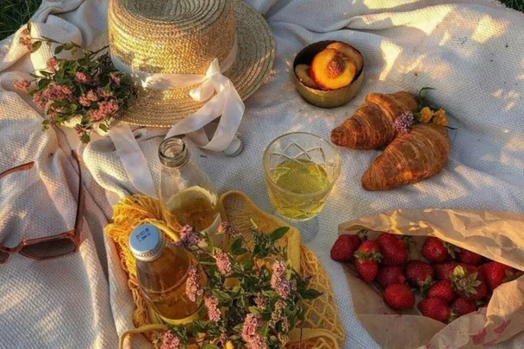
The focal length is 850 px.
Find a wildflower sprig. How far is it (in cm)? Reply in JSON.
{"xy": [77, 87], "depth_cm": 111.5}
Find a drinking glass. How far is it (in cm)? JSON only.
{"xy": [300, 174], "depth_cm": 113.9}
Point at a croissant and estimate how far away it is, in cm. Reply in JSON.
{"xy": [409, 158], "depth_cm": 111.5}
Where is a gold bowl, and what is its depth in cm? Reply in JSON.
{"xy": [325, 94], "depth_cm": 119.6}
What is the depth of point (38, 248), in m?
1.079
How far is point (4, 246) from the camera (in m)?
1.066
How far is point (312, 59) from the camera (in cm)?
124.8
